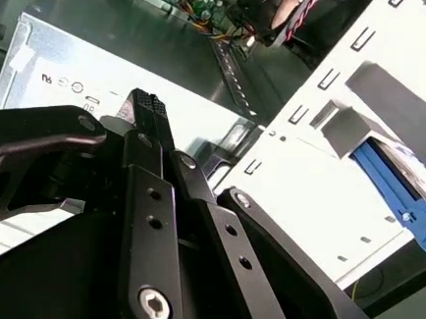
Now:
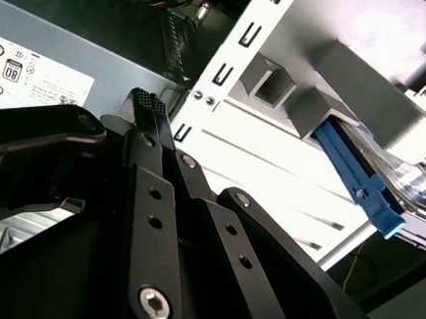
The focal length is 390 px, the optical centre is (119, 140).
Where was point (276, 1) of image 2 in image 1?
[357, 49]
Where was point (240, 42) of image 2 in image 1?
[319, 86]
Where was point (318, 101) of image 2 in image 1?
[356, 123]
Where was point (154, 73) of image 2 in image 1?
[227, 110]
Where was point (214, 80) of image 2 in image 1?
[289, 120]
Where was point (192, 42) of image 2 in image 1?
[245, 71]
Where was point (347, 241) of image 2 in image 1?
[375, 254]
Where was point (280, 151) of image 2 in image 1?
[313, 168]
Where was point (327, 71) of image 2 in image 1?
[366, 94]
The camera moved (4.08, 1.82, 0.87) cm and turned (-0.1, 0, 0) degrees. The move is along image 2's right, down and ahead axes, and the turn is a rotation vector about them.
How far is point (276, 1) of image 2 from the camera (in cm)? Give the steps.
In image 1: (357, 49)
Lens distortion: small
Without the rotation = (357, 49) rotated by (0.1, 0, 0) degrees = (357, 48)
Disparity in x = 357 - 276 = 81 px
Pixels from centre = 357 - 119 = 238 px
Depth = (focal length * move right - pixels from centre * move ahead) / disparity = (390 * 4.08 - 238 * 0.87) / 81 = (1591.2 - 207.06) / 81 = 1384.14 / 81 = 17.1 cm
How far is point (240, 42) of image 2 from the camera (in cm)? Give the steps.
In image 1: (319, 86)
Lens distortion: small
Without the rotation = (319, 86) rotated by (0.1, 0, 0) degrees = (319, 85)
Disparity in x = 319 - 240 = 79 px
Pixels from centre = 319 - 119 = 200 px
Depth = (focal length * move right - pixels from centre * move ahead) / disparity = (390 * 4.08 - 200 * 0.87) / 79 = (1591.2 - 174) / 79 = 1417.2 / 79 = 17.9 cm
